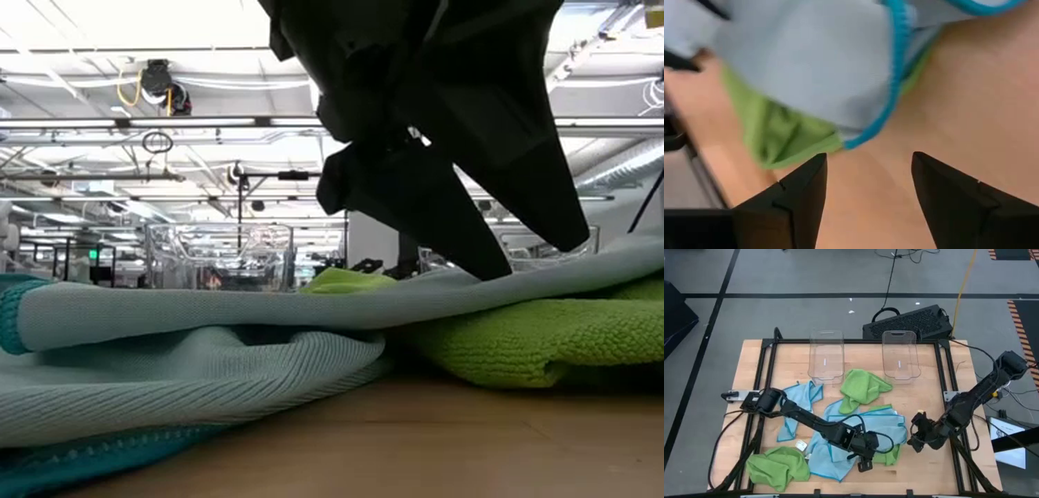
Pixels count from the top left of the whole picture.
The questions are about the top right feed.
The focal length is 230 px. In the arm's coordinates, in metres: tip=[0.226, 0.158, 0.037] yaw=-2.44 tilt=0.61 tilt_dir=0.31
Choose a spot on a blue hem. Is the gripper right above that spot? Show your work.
Blue hem: at (897, 68)
Where the gripper would land: (905, 142)
Error right in the picture ≈ 0.005 m, ignoring height (the point only appears left of the landing spot because of the viewpoint)
Error up in the picture ≈ 0.044 m
Picture right, in the arm's axes = (cos(yaw), sin(yaw)) = (cos(-2.44), sin(-2.44)) = (-0.764, -0.645)
Picture up, in the arm's axes = (-sin(yaw), cos(yaw)) = (0.645, -0.764)
Move = error right × picture right + error up × picture up = 0.005 × (-0.764, -0.645) + 0.044 × (0.645, -0.764) = (0.025, -0.037) m
Target = tip + move = (0.226, 0.158) + (0.025, -0.037) = (0.251, 0.121) m
Length of the move = √(0.025² + (-0.037)²) = 0.045 m
Lined up (within 0.02 m)? 0.045 ≥ 0.02, so no
